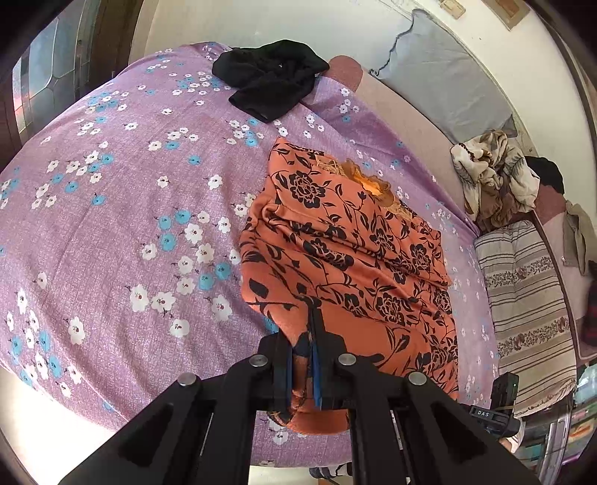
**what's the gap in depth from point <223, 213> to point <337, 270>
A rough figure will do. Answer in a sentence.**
Along the optical axis, point <337, 270> is offset behind point <223, 213> by 2 inches.

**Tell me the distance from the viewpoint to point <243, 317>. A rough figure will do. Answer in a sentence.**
Along the camera's viewing axis, point <243, 317> is 9 inches out.

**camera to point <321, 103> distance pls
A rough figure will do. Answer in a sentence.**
From the look of it, point <321, 103> is 20 inches from the camera.

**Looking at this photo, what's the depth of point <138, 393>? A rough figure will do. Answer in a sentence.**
The image puts point <138, 393> at a depth of 5 inches.

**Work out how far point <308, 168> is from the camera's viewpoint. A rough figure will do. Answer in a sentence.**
From the look of it, point <308, 168> is 15 inches from the camera.

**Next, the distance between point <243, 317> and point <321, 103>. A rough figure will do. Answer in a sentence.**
As the crow flies, point <243, 317> to point <321, 103> is 22 inches.

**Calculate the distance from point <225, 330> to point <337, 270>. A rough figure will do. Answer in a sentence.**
distance from point <225, 330> to point <337, 270> is roughly 7 inches

